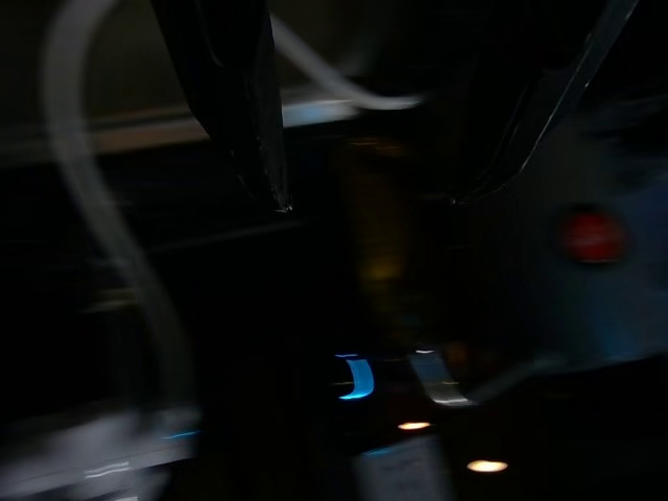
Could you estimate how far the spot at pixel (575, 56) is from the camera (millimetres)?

I'd say 65 millimetres.

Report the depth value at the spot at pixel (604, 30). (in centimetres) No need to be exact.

It's 6 centimetres away.

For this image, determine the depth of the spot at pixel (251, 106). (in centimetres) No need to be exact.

Approximately 7 centimetres.

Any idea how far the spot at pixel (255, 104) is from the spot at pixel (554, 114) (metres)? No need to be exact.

Roughly 0.05 metres.

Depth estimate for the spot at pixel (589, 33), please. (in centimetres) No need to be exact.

Approximately 6 centimetres.

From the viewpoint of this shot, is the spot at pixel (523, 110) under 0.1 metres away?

yep

